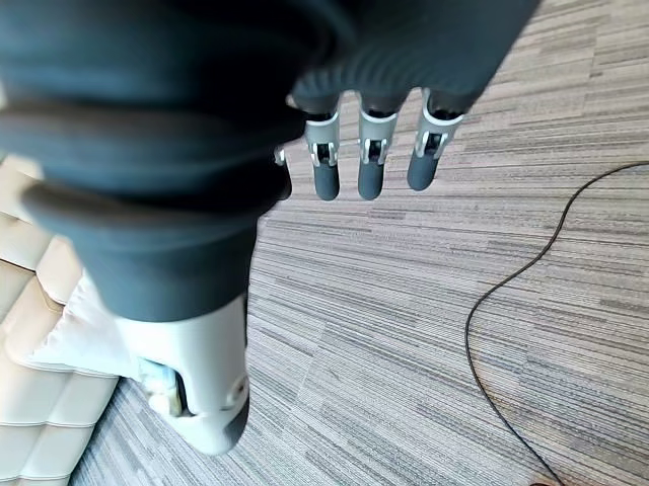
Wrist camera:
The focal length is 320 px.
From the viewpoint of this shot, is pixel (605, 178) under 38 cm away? No.
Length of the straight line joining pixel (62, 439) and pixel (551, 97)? 185.0 cm.
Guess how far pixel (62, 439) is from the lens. 116.5 cm.
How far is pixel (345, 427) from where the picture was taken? 72.8 cm.
